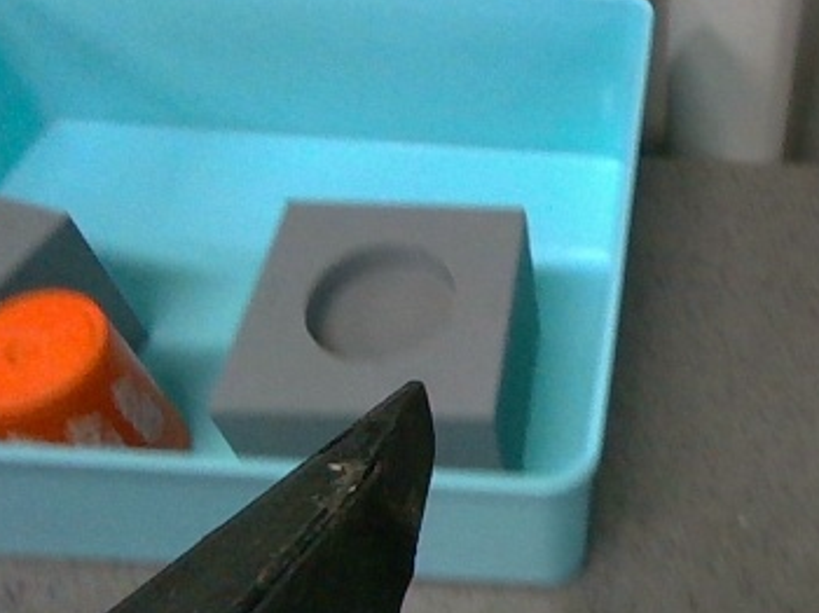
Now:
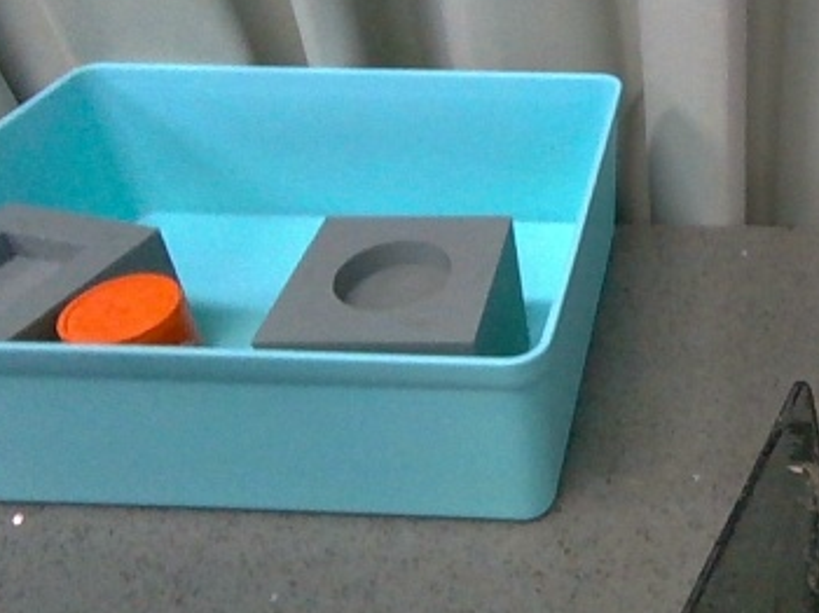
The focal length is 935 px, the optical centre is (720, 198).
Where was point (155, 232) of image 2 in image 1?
[64, 217]
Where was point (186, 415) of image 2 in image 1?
[129, 502]
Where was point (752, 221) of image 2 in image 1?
[789, 157]
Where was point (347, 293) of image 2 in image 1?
[322, 314]
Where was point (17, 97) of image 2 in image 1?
out of view
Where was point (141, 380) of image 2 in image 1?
[65, 476]
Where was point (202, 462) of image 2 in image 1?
[156, 534]
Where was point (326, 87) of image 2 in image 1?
out of view
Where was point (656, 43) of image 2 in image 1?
out of view
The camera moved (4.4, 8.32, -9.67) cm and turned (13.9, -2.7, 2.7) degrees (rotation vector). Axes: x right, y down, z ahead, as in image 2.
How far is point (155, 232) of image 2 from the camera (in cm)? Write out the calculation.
In image 1: (64, 217)
Lens distortion: too large to triangulate
Depth by eye ≈ 43.2 cm
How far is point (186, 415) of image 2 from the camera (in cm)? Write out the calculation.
In image 1: (129, 502)
Lens distortion: small
With the camera's turn undone = (129, 502) rotated by (-13.9, 2.7, -2.7) degrees = (144, 797)
Shift in y = 797 - 415 = 382 px
Pixels from centre = 797 - 198 = 599 px
Depth = (focal length * move down - pixels from centre * move ahead) / shift = (935 * 8.32 - 599 * (-9.67)) / 382 = (7779.2 - (-5792.33)) / 382 = 13571.53 / 382 = 35.5 cm
